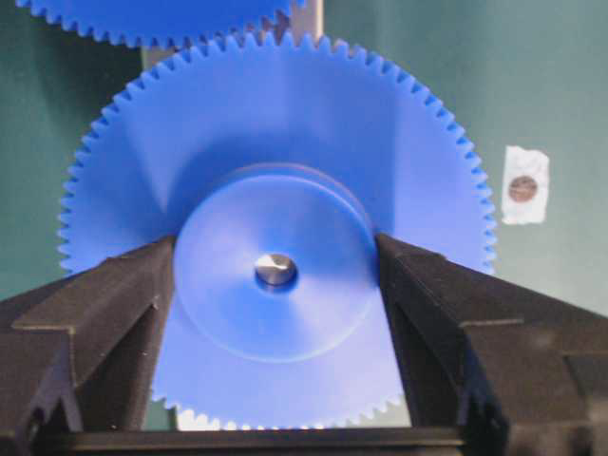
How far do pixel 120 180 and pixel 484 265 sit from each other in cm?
10.6

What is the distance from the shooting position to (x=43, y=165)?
0.250 meters

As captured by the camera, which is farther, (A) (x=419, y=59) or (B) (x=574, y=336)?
(A) (x=419, y=59)

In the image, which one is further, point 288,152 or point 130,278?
point 288,152

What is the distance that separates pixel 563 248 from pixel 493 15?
105 millimetres

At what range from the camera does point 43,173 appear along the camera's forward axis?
0.824 ft

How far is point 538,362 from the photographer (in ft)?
0.291

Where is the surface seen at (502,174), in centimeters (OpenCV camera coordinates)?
(8.6, -2.0, 24.9)

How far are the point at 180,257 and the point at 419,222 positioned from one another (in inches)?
2.63

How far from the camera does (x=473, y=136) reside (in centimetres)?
24.3

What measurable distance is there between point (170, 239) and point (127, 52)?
0.102m

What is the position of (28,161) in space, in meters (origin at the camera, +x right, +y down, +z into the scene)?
(-0.109, -0.026, 0.249)

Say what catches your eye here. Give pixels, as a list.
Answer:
- small gear (275, 171)

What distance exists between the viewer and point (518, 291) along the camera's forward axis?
11.5 cm

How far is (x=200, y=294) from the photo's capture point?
6.40 inches

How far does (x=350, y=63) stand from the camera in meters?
0.156

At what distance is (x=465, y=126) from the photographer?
9.50 inches

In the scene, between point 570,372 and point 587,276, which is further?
point 587,276
